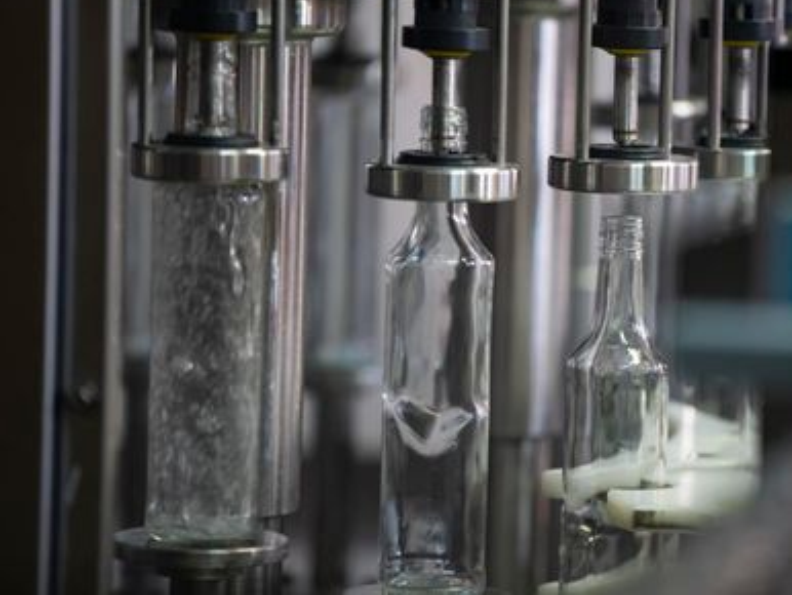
Input: How big is the glass cylinder located at x=208, y=360 along its longest side (m)?
Output: 0.22 m.
Input: In the real world, how wide is the glass cylinder located at x=208, y=360 (m)?
Output: 0.07 m.
Input: Between the metal disc located at x=198, y=554 and the vertical metal shaft located at x=388, y=46, what's the distance (m)?
Output: 0.33 m.
Input: how long the metal disc located at x=198, y=554 in real life
Use m.
Output: 0.10 m.
Input: Checking: how far is the metal disc located at x=198, y=554 from my camera right now (m)?
Output: 2.26 m.
